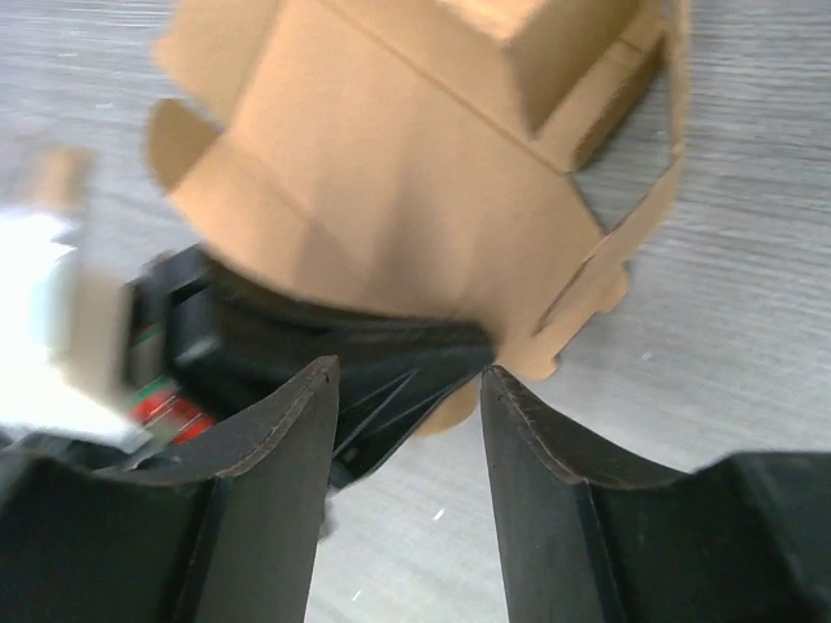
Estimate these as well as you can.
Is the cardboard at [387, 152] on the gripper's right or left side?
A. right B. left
B
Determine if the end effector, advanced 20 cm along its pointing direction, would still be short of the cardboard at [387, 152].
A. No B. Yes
A
